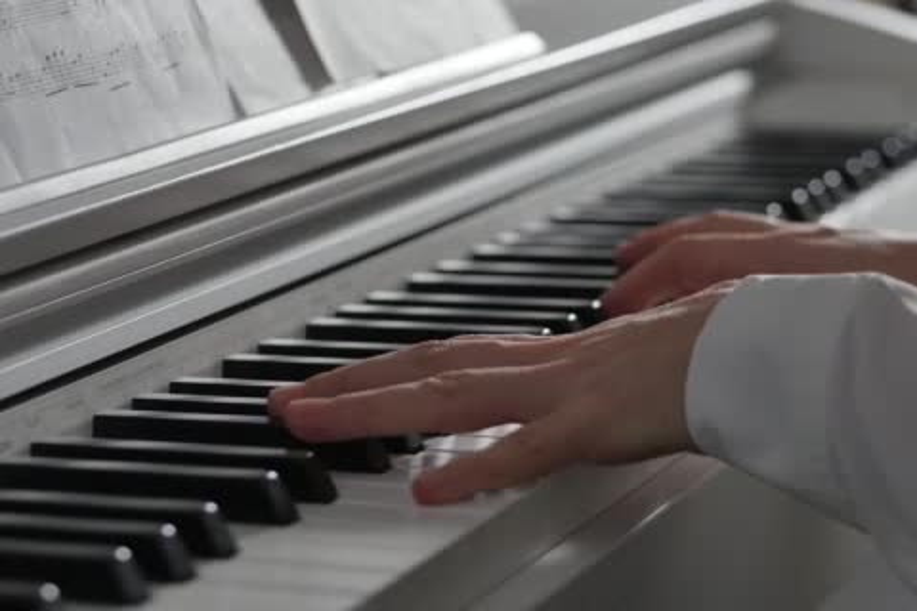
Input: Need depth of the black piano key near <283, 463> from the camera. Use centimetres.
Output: around 80.9 cm
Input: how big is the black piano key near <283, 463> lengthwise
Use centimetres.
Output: around 8.5 cm
